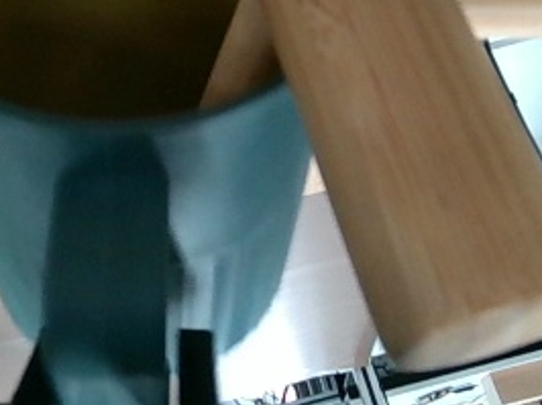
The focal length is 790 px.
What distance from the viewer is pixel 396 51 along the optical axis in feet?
0.300

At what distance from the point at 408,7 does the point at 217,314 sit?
0.248 feet

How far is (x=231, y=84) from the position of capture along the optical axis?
0.125 meters

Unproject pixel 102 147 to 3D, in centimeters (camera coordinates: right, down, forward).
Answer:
(-2.3, -0.8, 10.8)

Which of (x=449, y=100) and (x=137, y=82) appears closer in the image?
(x=449, y=100)

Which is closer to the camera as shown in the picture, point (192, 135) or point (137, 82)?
point (192, 135)

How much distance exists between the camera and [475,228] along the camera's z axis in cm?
8.3

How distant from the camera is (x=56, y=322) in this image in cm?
10.5

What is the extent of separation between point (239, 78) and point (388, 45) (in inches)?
1.45

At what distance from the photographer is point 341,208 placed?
0.093 metres

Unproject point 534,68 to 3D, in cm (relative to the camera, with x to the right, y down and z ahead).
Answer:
(23.2, -12.1, 72.2)

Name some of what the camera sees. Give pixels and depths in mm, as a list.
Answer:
- central post [371,45]: 92 mm
- peg [233,55]: 124 mm

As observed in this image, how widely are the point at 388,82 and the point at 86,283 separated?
1.89 inches

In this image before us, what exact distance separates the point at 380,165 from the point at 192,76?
0.098 m

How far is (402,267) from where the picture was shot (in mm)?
85

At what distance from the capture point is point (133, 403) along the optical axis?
0.113 m

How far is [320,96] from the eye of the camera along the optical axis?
0.095 m
